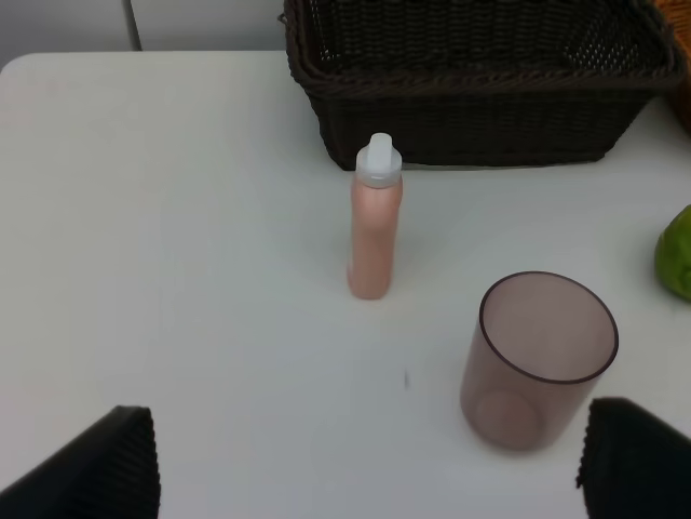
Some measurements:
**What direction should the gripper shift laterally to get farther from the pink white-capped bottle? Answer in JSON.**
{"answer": "left"}

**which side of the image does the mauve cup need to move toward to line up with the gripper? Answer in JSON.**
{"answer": "left"}

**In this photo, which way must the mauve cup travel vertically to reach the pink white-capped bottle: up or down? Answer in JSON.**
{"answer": "up"}

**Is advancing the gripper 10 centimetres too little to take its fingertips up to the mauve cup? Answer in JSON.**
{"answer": true}

